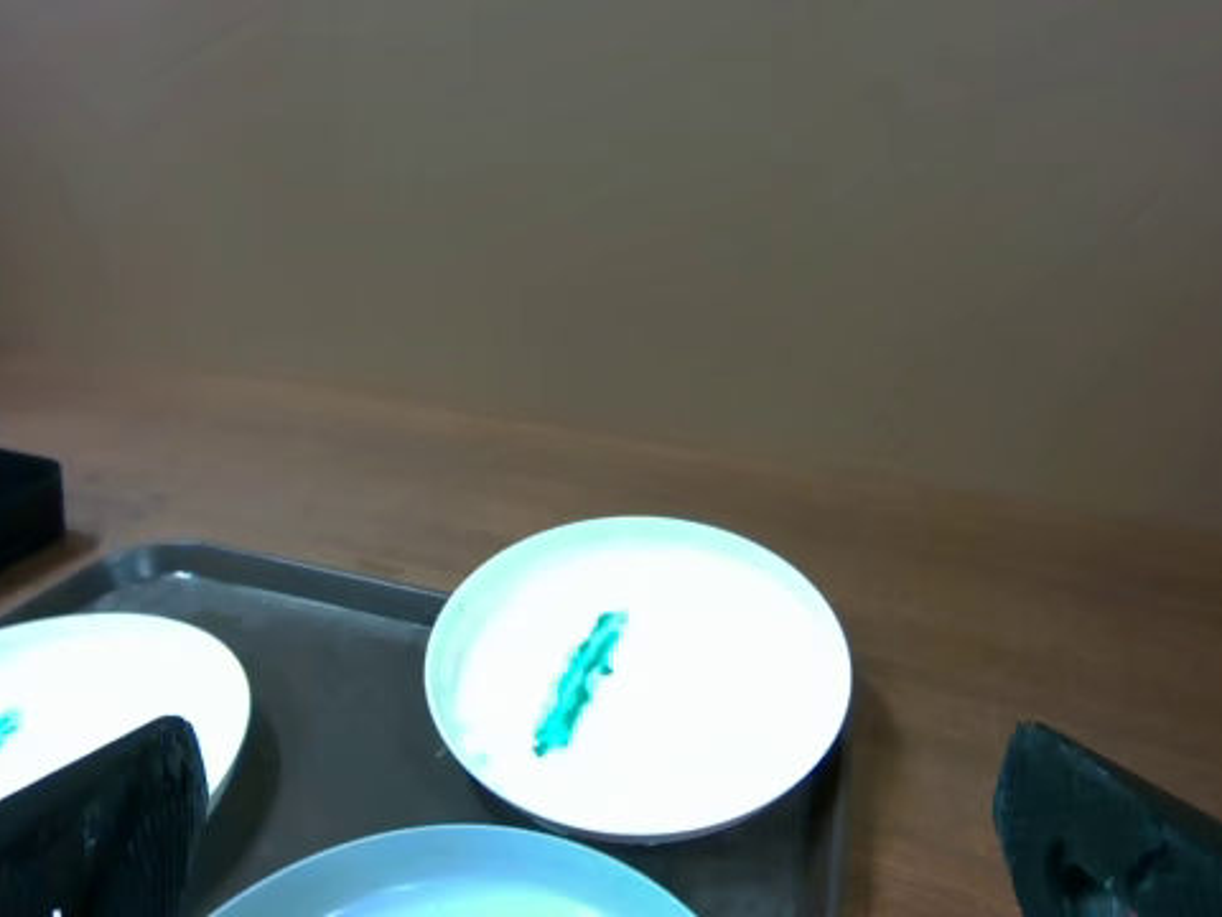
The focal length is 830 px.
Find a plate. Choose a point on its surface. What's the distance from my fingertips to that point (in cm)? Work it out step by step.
Where the fingertips would meet: at (599, 758), depth ≈ 9.5 cm
Plate: at (640, 661), depth ≈ 39.3 cm
Forward = object depth − fingertip depth = 39.3 − 9.5 = 29.8 cm
Right of the fingertips ≈ 1.9 cm
Down from the fingertips ≈ 6.3 cm
Straight-line distance = √(forward² + right² + down²) = √(29.8² + 1.9² + 6.3²) = 30.5 cm
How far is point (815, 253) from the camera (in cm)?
56.8
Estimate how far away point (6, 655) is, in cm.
37.9
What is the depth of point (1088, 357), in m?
0.54
